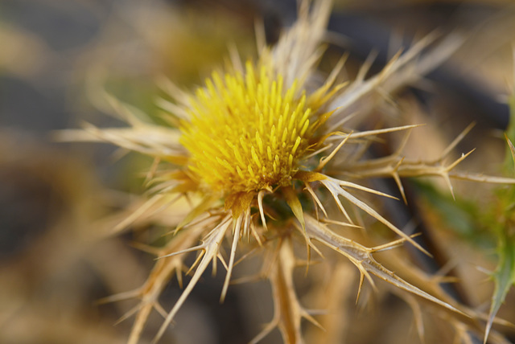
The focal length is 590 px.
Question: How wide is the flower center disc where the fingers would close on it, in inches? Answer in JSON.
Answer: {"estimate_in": 0.7}

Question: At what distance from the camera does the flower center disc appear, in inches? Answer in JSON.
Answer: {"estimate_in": 3.4}

